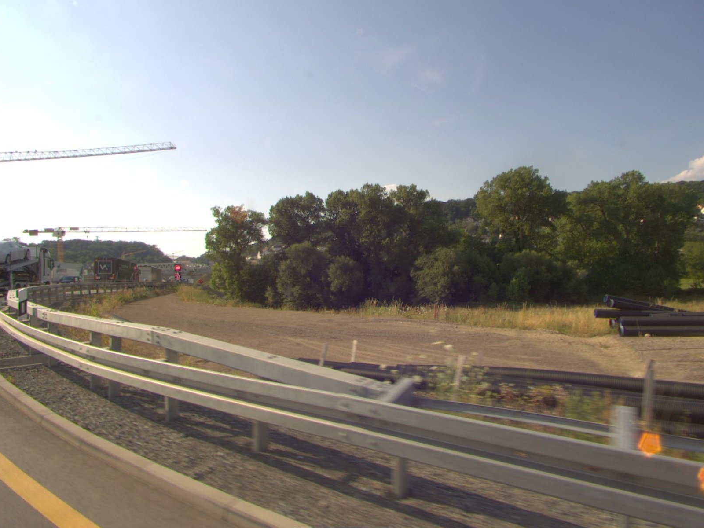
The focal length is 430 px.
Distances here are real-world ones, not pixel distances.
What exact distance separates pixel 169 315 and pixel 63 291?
7.34 metres

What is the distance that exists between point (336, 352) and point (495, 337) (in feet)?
21.9

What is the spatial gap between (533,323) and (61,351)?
18.8 metres

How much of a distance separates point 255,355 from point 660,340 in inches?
508

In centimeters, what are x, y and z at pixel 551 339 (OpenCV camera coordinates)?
(710, 259, 1543)

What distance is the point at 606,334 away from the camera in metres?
16.1

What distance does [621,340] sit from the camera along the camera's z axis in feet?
48.1

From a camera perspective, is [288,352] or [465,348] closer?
[288,352]

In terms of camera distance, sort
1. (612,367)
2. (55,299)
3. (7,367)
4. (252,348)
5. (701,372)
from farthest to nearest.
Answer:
(55,299), (252,348), (612,367), (701,372), (7,367)

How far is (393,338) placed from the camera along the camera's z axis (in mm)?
14825

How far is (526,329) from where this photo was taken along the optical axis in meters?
18.5

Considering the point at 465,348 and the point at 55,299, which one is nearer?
the point at 465,348

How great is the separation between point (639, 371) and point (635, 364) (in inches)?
37.5

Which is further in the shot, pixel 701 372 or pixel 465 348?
pixel 465 348

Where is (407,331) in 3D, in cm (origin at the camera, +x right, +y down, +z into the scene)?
(213, 251, 1656)

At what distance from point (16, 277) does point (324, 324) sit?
26.8 metres

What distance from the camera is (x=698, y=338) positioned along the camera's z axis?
14.2m

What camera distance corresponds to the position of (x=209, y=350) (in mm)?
12304

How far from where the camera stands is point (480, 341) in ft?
48.2

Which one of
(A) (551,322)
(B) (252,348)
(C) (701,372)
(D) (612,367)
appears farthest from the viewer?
(A) (551,322)

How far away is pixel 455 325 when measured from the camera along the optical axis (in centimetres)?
1903

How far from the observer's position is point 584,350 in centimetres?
1342

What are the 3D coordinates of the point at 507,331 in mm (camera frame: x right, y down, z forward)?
(6333, 2648, 17612)
